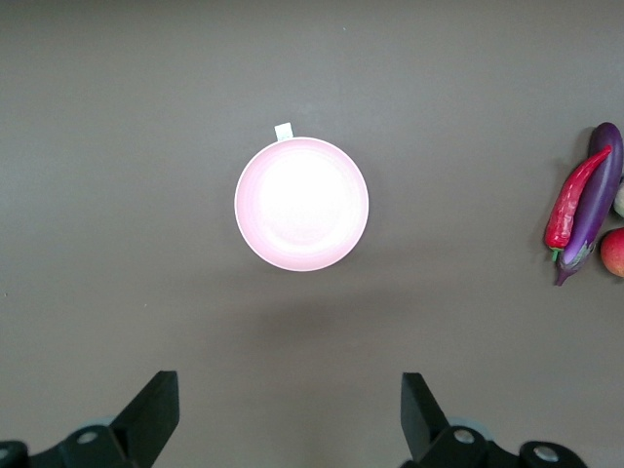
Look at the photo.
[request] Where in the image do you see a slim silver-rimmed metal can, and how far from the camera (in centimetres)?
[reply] Not in view.
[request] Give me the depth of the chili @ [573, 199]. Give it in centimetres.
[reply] 55.6 cm.
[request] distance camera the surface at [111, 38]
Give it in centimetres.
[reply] 54.6 cm.
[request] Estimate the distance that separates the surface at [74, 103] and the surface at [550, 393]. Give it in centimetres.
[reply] 88.8 cm.
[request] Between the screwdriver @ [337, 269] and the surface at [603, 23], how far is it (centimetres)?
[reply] Not in view.
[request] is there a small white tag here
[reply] Yes.
